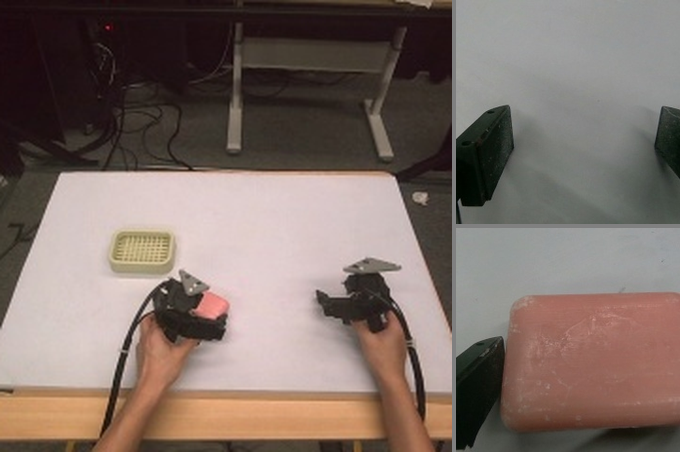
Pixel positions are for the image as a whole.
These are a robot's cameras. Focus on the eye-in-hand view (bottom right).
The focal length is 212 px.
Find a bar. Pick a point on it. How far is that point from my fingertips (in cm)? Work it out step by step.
Where the fingertips would meet: at (593, 349), depth ≈ 11.4 cm
Bar: at (608, 362), depth ≈ 6.9 cm
Forward = object depth − fingertip depth = 6.9 − 11.4 = -4.5 cm
Right of the fingertips ≈ 0.1 cm
Down from the fingertips ≈ 0.1 cm
Straight-line distance = √(forward² + right² + down²) = √((-4.5)² + 0.1² + 0.1²) = 4.5 cm
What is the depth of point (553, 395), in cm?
6.4
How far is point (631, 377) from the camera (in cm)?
6.7
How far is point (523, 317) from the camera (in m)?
0.074
